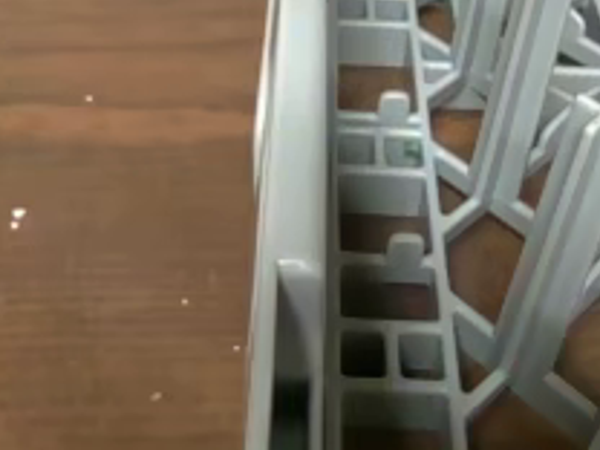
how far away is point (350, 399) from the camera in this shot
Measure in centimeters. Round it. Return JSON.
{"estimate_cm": 21}

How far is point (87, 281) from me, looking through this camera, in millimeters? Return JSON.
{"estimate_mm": 253}

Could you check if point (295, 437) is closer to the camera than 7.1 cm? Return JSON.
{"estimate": false}

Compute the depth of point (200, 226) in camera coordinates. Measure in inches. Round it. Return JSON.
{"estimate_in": 11}

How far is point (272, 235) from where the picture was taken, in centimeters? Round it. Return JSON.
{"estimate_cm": 14}

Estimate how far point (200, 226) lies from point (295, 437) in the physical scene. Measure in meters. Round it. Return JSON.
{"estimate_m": 0.14}

